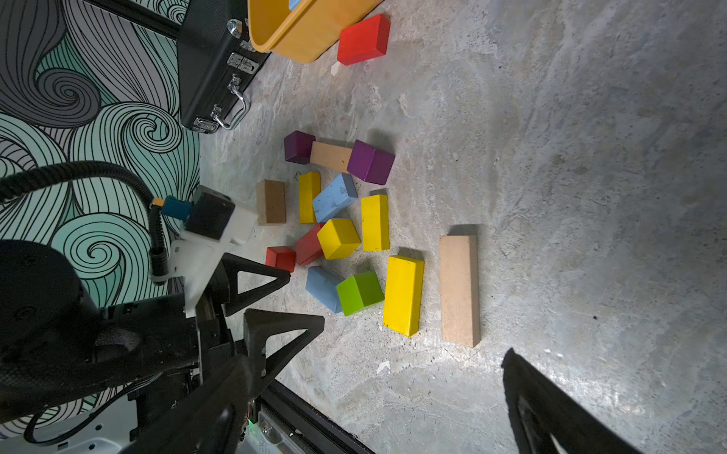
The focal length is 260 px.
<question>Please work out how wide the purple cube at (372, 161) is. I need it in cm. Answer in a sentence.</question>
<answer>I'd say 4.0 cm.</answer>
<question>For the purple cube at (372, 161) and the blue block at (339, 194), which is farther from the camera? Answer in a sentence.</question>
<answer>The blue block is the more distant one.</answer>
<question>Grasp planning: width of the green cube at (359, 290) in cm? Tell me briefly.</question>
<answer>4.1 cm or so.</answer>
